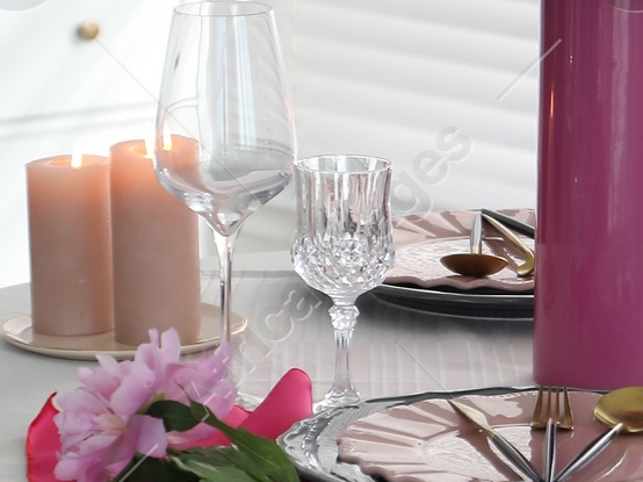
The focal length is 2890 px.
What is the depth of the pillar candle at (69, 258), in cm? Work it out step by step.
Edges: (67, 156), (73, 338)
Actual size ≈ 13.0 cm
Size in pixels = sqrt((73 - 67)^2 + (338 - 156)^2) = 182 px
Depth = focal length * actual size / size in pixels = 2890 * 13.0 / 182 = 206.4 cm
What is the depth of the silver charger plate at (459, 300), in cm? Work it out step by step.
Edges: (366, 297), (534, 303)
Actual size ≈ 12.5 cm
Size in pixels = sqrt((534 - 366)^2 + (303 - 297)^2) = 168 px
Depth = focal length * actual size / size in pixels = 2890 * 12.5 / 168 = 215.0 cm
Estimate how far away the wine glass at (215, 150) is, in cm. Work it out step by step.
Edges: (224, 1), (224, 339)
Actual size ≈ 21.8 cm
Size in pixels = 339 - 1 = 338 px
Depth = focal length * actual size / size in pixels = 2890 * 21.8 / 338 = 186.4 cm
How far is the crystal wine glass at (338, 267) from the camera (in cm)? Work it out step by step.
Edges: (343, 154), (343, 403)
Actual size ≈ 15.9 cm
Size in pixels = 403 - 154 = 249 px
Depth = focal length * actual size / size in pixels = 2890 * 15.9 / 249 = 184.5 cm
